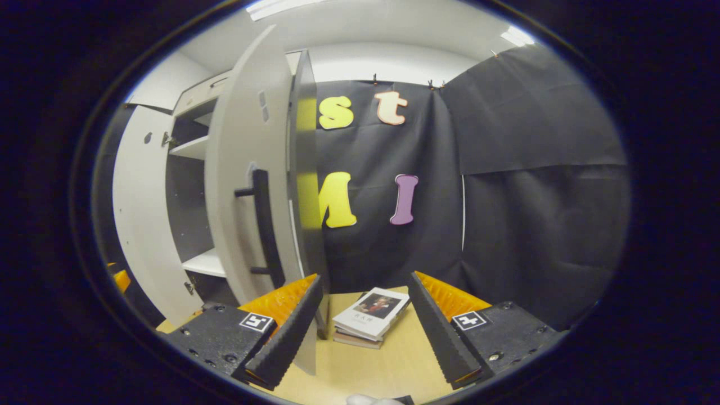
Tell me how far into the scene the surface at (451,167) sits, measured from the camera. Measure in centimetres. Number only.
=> 37.1
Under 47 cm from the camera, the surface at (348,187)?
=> Yes
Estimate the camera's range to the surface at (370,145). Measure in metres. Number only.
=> 0.368
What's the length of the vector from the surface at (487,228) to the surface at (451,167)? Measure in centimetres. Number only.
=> 17.8
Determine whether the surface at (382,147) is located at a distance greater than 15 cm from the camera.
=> Yes
